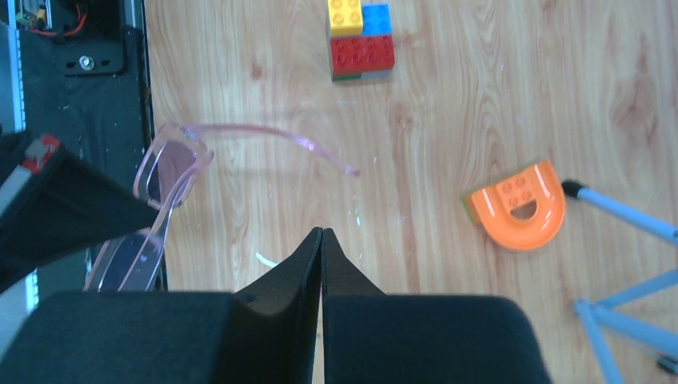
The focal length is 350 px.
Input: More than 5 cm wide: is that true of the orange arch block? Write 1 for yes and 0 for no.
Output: 1
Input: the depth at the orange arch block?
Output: 36.3 cm.
